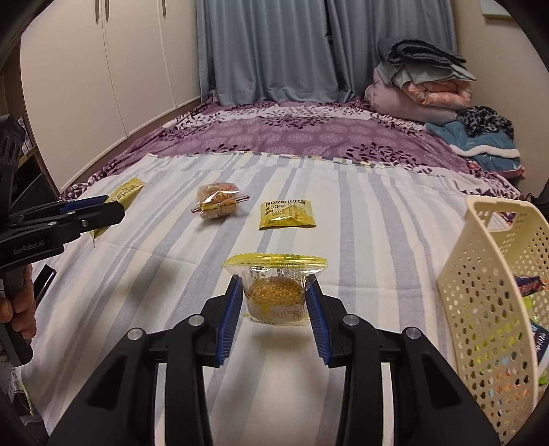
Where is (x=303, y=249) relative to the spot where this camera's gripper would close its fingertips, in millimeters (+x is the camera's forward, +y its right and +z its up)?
(118, 34, 8)

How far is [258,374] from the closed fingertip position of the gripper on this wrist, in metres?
0.091

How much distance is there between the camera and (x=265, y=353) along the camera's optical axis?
0.526 feet

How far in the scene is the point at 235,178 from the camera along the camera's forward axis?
418 millimetres

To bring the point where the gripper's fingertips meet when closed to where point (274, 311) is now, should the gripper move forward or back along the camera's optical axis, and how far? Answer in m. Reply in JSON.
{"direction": "back", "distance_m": 0.024}

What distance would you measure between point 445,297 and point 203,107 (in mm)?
1582

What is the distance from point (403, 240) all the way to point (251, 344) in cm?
22.0

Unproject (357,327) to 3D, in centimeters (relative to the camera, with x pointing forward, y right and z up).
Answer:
(6.7, 3.1, -3.8)

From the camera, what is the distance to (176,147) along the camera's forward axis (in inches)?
31.10

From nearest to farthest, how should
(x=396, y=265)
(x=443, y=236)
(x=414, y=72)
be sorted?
(x=396, y=265) → (x=443, y=236) → (x=414, y=72)

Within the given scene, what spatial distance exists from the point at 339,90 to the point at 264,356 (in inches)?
57.40

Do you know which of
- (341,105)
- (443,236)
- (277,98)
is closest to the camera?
(443,236)

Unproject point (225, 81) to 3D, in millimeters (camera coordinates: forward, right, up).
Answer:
(1194, -338, 1008)

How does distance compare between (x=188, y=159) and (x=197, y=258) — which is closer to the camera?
(x=197, y=258)

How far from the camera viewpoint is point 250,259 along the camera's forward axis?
116 millimetres

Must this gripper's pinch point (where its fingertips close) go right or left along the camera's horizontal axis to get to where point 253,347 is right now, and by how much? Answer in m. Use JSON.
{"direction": "left", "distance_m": 0.020}

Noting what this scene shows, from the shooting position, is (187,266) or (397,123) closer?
(187,266)

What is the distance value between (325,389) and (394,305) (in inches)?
4.15

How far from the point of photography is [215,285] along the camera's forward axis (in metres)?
0.219

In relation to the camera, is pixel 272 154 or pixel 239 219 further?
pixel 272 154

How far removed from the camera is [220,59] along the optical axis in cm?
108.0

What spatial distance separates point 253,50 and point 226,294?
1.529 metres

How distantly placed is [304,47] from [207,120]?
788mm

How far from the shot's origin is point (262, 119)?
949mm

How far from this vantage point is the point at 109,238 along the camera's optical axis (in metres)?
0.297

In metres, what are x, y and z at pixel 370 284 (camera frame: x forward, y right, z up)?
(0.199, 0.101, -0.061)

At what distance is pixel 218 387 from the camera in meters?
0.137
